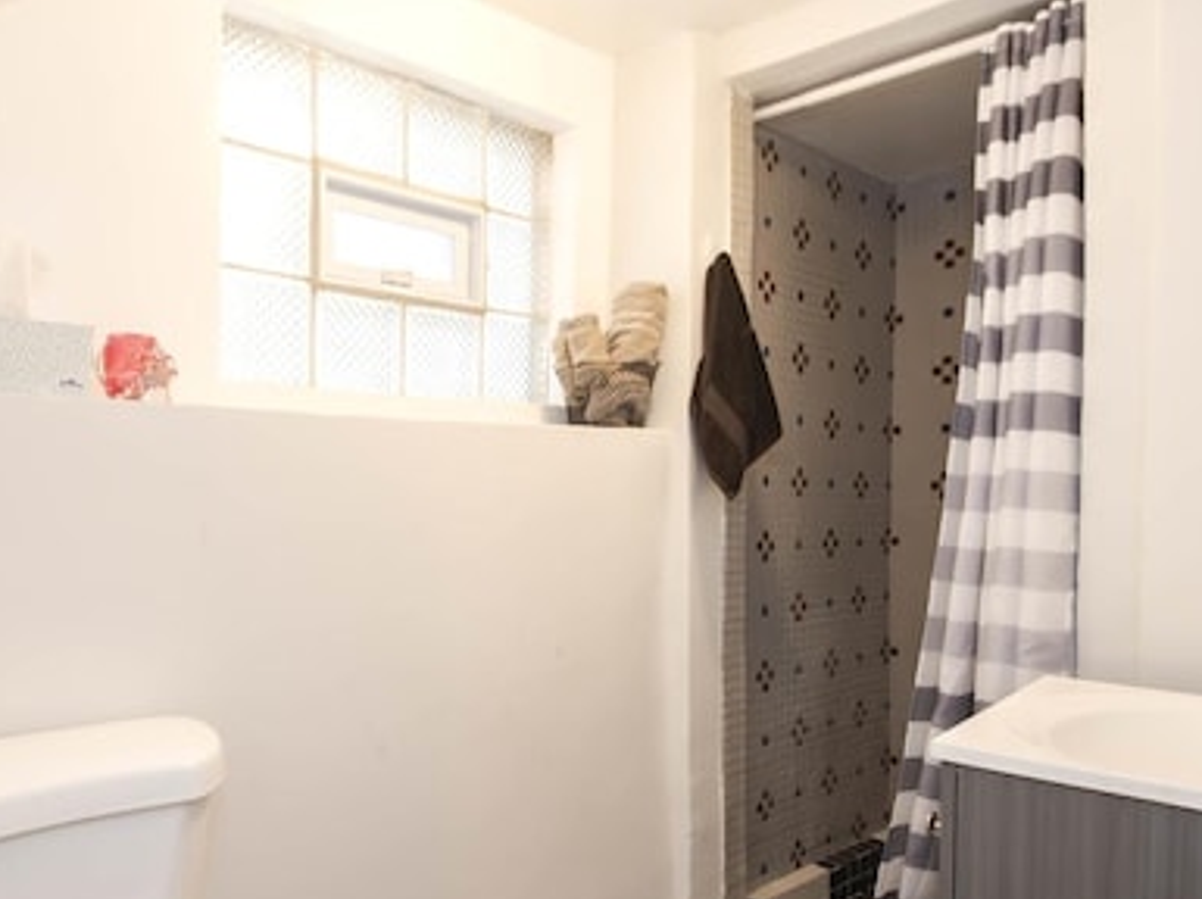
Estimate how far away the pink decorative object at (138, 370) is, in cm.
127.9
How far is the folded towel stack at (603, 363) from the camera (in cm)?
192.8
